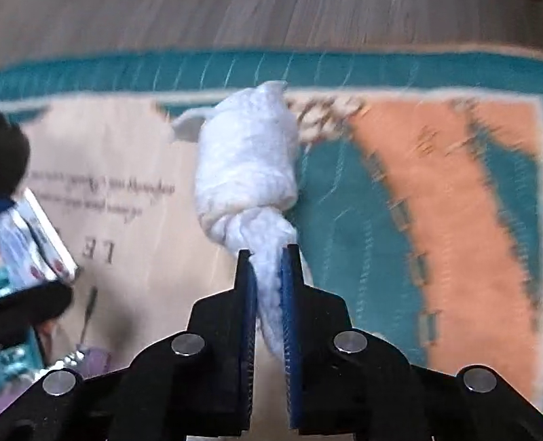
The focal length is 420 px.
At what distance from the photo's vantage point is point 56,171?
0.27m

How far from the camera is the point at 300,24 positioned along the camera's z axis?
58.2 cm

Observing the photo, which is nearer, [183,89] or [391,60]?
[391,60]

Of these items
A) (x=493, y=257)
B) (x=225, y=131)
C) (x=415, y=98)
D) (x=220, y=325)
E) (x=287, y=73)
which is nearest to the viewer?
(x=220, y=325)

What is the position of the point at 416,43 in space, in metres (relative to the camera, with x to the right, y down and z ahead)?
(0.202, -0.239, 0.515)

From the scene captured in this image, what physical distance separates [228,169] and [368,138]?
10.3 centimetres

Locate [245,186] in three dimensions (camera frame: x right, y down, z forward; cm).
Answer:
(-0.9, -1.1, 13.6)

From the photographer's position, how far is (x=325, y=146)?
0.22 m

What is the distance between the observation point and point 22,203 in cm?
16.1

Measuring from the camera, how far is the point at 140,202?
0.803 feet

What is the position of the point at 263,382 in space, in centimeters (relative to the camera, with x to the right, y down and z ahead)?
(-0.4, 7.8, 18.8)

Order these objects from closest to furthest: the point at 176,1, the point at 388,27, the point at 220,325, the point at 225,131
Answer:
the point at 220,325 → the point at 225,131 → the point at 388,27 → the point at 176,1

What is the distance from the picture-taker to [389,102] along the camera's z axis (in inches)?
8.57

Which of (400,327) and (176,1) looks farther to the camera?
(176,1)

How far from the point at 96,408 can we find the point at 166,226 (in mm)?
172

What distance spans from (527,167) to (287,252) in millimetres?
141

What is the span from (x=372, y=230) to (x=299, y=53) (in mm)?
124

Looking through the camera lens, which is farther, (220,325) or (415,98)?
(415,98)

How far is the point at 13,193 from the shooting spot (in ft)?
0.93

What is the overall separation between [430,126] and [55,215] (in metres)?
0.24

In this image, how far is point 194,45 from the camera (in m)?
0.62

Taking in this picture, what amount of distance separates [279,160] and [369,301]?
0.09 meters

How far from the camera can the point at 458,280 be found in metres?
0.18
